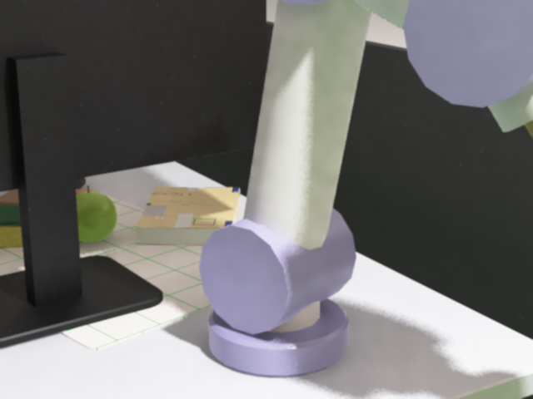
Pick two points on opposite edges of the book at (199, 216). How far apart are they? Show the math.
Actual span ~ 13.1 cm
Opposite edges: (141, 216), (237, 216)
Span in the image = 237 - 141 = 96 px
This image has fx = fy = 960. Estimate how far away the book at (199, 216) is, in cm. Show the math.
Depth = focal length * actual span / span in the image = 960 * 13.1 / 96 = 131.0 cm
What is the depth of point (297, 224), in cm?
89.0
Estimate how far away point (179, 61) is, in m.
1.102
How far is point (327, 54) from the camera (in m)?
0.823
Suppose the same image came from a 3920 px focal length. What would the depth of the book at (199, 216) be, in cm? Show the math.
Depth = focal length * actual span / span in the image = 3920 * 13.1 / 96 = 534.9 cm
